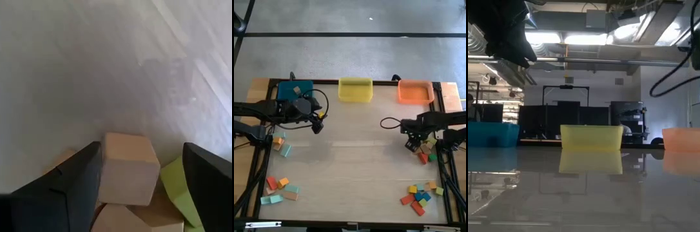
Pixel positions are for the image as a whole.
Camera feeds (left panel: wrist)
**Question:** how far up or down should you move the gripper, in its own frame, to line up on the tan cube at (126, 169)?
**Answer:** down by 1.0 centimeters

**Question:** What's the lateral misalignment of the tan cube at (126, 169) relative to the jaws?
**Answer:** left by 0.9 centimeters

